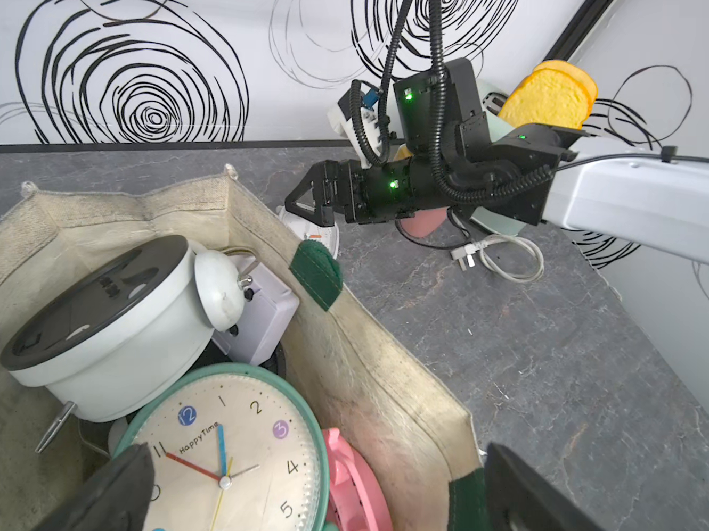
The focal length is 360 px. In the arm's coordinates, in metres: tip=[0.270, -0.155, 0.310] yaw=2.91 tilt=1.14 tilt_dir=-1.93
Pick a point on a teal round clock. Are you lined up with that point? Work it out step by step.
Teal round clock: at (230, 472)
Going straight down, the gripper lands at: (255, 505)
Error right in the picture ≈ -0.017 m
Error up in the picture ≈ 0.015 m
Picture right, in the arm's axes = (cos(yaw), sin(yaw)) = (cos(2.91), sin(2.91)) = (-0.973, 0.230)
Picture up, in the arm's axes = (-sin(yaw), cos(yaw)) = (-0.230, -0.973)
Move = error right · picture right + error up · picture up = -0.017 · (-0.973, 0.230) + 0.015 · (-0.230, -0.973) = (0.013, -0.019) m
Goal = tip + move = (0.270, -0.155) + (0.013, -0.019) = (0.283, -0.174) m
Distance to move = √(0.013² + (-0.019)²) = 0.023 m
Lined up (within 0.02 m)? 0.023 ≥ 0.02, so no
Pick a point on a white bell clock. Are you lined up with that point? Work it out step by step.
White bell clock: at (218, 284)
Going straight down, the gripper lands at: (255, 505)
Error right in the picture ≈ -0.038 m
Error up in the picture ≈ 0.098 m
Picture right, in the arm's axes = (cos(yaw), sin(yaw)) = (cos(2.91), sin(2.91)) = (-0.973, 0.230)
Picture up, in the arm's axes = (-sin(yaw), cos(yaw)) = (-0.230, -0.973)
Move = error right · picture right + error up · picture up = -0.038 · (-0.973, 0.230) + 0.098 · (-0.230, -0.973) = (0.014, -0.104) m
Goal = tip + move = (0.270, -0.155) + (0.014, -0.104) = (0.284, -0.259) m
Distance to move = √(0.014² + (-0.104)²) = 0.105 m
Lined up (within 0.02 m)? 0.105 ≥ 0.02, so no
